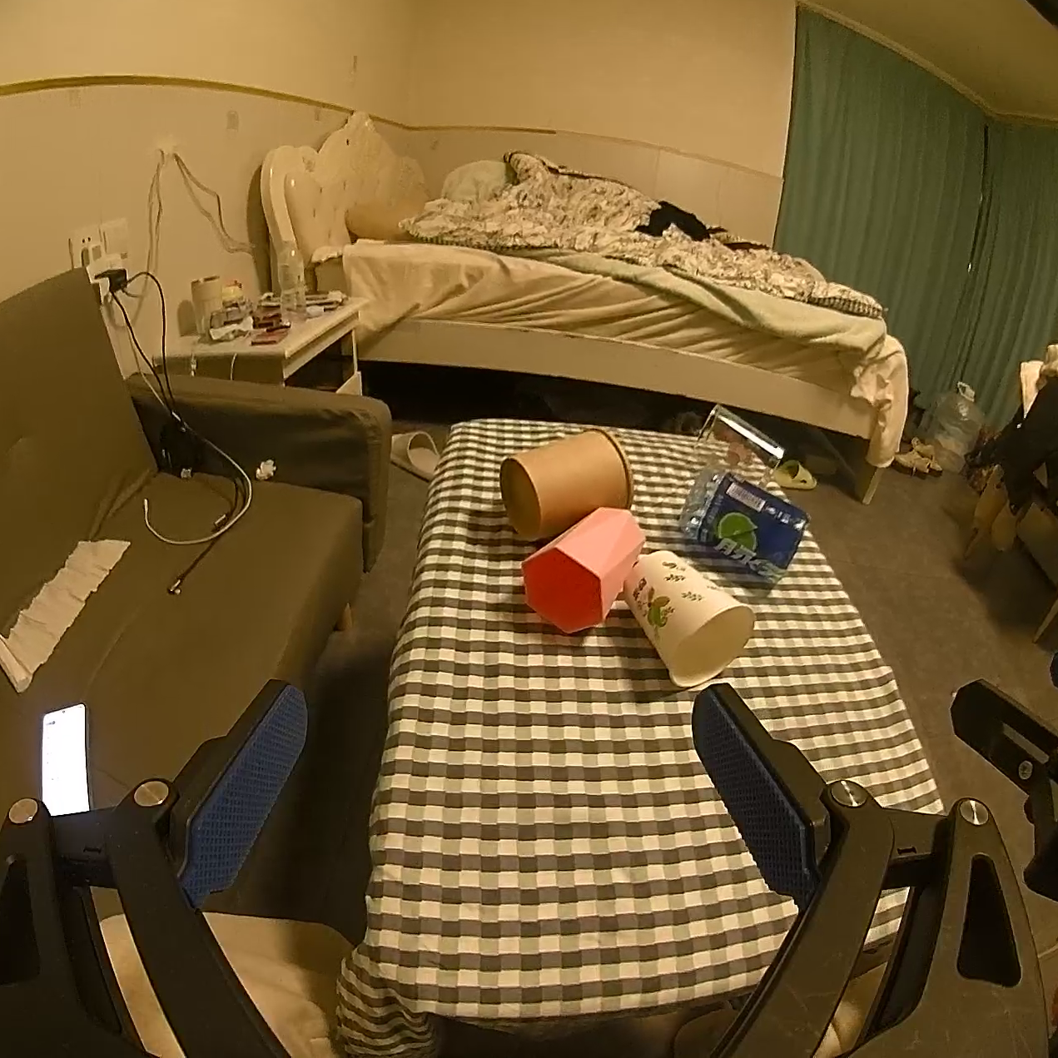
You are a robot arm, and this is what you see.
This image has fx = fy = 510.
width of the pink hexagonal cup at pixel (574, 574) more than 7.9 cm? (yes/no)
no

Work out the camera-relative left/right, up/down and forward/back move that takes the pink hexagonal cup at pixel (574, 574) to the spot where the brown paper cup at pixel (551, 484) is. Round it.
1 cm to the left, 7 cm up and 6 cm forward

